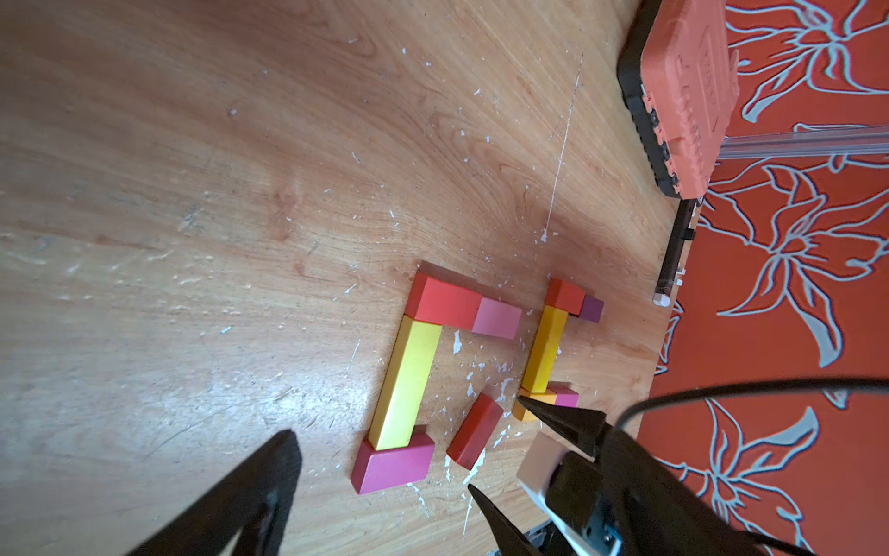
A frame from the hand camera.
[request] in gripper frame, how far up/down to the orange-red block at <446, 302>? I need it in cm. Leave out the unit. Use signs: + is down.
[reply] 3.8
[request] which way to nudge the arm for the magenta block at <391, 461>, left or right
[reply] left
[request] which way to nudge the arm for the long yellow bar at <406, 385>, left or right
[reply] left
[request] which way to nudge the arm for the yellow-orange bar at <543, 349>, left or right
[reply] right
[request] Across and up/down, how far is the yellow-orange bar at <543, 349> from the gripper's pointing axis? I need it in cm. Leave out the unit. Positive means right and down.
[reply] [10.2, 13.5]
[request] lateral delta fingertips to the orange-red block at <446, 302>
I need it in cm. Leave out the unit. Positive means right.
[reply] -0.2
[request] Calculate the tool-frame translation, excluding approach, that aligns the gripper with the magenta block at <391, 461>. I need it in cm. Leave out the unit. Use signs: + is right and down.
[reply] [-4.2, 13.0]
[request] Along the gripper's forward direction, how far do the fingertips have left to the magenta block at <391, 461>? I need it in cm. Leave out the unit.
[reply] 8.0
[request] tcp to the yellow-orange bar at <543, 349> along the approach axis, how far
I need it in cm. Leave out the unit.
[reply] 20.1
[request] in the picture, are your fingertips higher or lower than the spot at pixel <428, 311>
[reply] Lower.
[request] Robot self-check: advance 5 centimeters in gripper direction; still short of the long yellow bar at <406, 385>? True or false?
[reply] True.
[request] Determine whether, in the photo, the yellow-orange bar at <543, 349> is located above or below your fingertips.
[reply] Above.
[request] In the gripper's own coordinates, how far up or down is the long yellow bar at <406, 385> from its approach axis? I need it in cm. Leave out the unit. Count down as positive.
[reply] 8.2
